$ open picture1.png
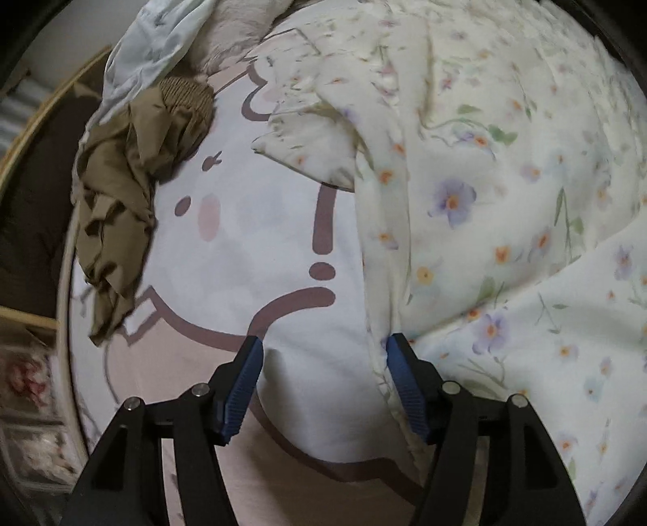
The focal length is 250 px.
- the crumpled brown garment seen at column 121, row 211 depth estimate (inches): 7.3
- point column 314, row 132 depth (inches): 5.9
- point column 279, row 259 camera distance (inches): 6.2
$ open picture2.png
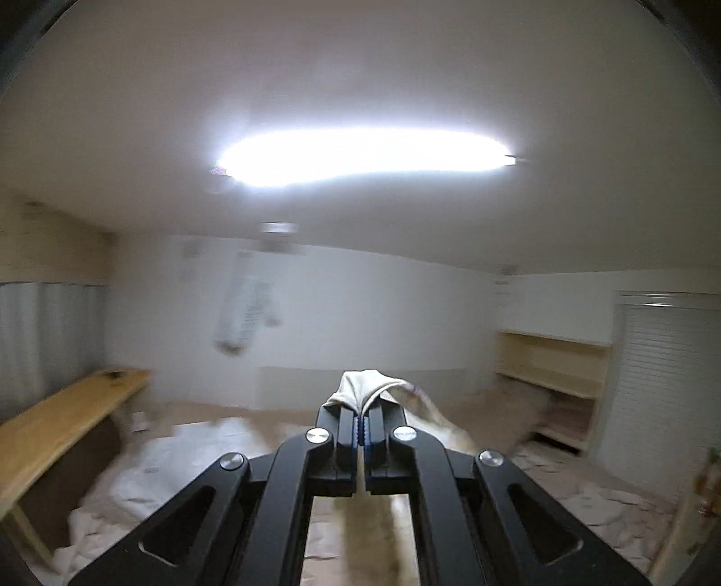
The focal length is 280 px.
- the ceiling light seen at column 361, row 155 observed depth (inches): 17.4
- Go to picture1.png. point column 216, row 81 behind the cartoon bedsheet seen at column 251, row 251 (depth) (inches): 5.4
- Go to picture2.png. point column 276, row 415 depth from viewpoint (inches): 44.3
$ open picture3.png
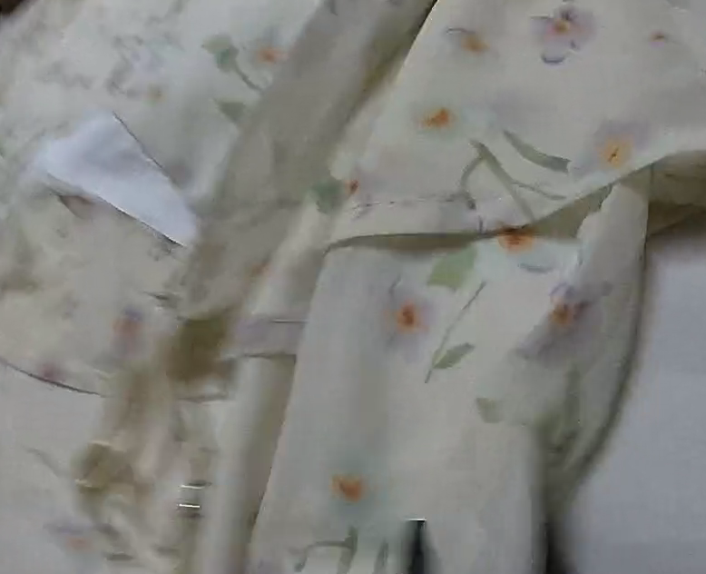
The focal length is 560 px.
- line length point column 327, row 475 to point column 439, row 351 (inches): 1.5
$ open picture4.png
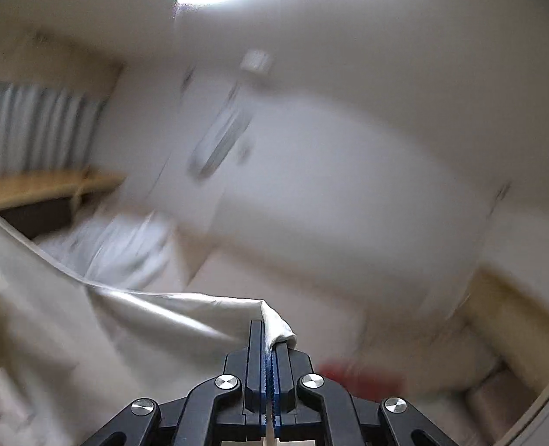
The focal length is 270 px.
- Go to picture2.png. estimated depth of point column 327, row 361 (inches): 52.1
